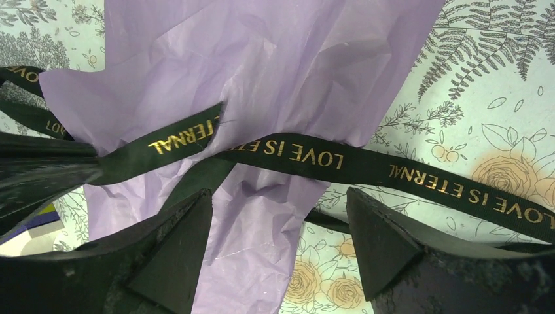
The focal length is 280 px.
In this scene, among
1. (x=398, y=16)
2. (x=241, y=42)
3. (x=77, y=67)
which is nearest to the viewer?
(x=398, y=16)

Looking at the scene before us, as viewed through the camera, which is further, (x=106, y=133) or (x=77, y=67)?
(x=77, y=67)

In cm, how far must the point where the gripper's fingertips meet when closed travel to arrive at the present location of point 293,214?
3.0

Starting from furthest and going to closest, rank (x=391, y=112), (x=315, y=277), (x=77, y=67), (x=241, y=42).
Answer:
(x=77, y=67) > (x=315, y=277) > (x=391, y=112) > (x=241, y=42)

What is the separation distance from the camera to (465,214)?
206mm

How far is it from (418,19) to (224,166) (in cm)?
14.9

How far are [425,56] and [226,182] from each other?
0.169 metres

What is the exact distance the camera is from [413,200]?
8.38 inches

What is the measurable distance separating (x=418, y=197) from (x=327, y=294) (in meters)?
0.108

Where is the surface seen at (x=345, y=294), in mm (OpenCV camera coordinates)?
(54, 110, 231)

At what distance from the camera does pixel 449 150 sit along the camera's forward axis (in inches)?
8.05

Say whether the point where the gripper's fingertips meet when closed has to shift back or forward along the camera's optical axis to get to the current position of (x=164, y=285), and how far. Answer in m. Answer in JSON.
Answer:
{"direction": "back", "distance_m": 0.059}

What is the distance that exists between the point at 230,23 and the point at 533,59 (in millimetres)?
204

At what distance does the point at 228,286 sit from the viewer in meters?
0.208

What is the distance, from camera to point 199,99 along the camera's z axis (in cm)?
20.0

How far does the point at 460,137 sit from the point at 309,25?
134 mm

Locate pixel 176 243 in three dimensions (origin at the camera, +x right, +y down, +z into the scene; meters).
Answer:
(-0.037, 0.030, 0.100)

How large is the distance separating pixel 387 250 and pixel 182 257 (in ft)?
0.242

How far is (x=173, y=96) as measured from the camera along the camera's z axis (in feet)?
0.688

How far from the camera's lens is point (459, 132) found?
7.96 inches

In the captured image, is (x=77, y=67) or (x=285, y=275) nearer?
(x=285, y=275)

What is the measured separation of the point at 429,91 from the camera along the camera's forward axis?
204mm

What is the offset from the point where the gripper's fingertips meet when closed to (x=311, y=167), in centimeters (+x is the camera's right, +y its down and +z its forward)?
(1.9, -1.4, 2.2)

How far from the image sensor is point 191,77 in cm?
20.2

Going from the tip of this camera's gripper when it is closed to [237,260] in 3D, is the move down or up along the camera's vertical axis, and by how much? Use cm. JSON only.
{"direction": "down", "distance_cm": 5.2}

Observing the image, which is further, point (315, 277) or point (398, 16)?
point (315, 277)

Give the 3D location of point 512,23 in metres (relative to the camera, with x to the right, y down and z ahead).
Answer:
(0.157, -0.093, 0.189)
